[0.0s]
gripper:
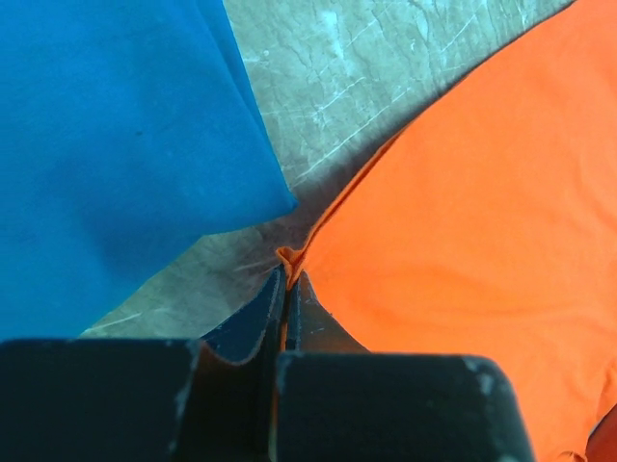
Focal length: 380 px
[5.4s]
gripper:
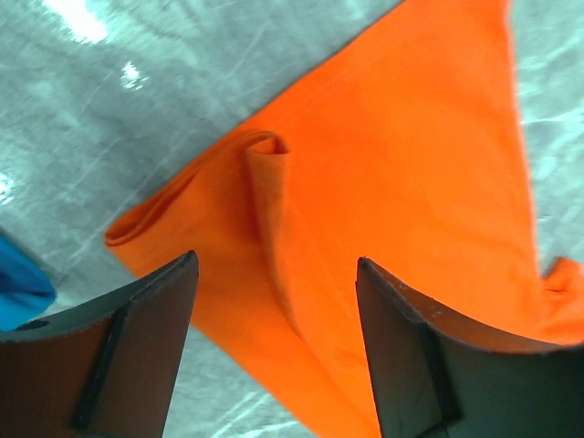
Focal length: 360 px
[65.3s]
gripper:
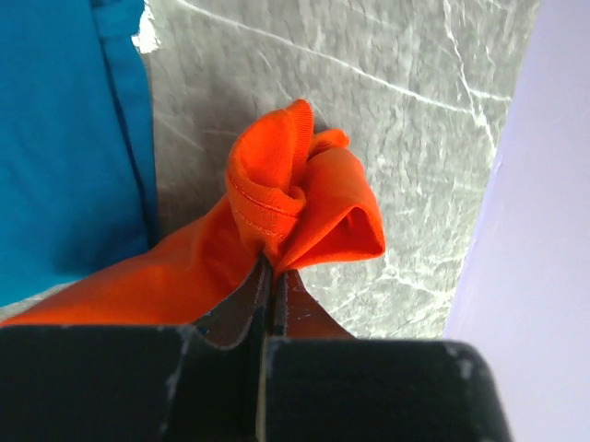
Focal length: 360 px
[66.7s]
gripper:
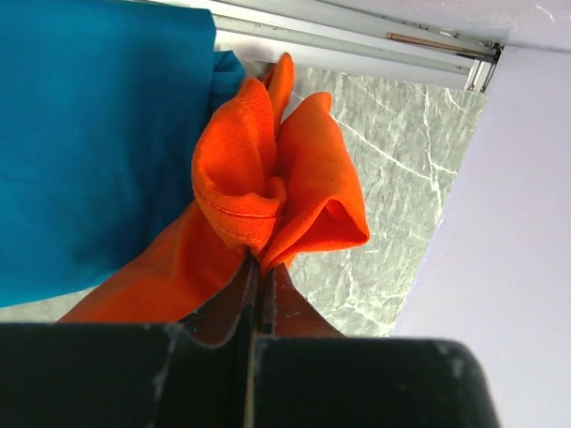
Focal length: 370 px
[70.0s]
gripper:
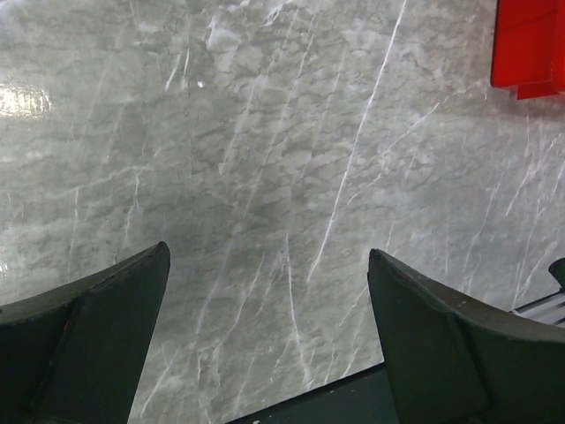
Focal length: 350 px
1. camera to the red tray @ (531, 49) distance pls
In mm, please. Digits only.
346
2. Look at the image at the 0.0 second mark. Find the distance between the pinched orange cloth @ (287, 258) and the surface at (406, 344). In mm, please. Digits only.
122
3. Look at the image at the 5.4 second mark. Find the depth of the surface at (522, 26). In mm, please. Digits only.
267
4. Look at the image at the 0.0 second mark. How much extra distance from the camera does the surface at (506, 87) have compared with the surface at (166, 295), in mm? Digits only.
74
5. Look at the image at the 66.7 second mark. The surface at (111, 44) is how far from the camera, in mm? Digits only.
219
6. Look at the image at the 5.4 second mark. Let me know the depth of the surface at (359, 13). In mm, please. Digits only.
201
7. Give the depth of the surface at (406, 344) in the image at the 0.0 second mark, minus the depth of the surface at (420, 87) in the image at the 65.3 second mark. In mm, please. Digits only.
-98
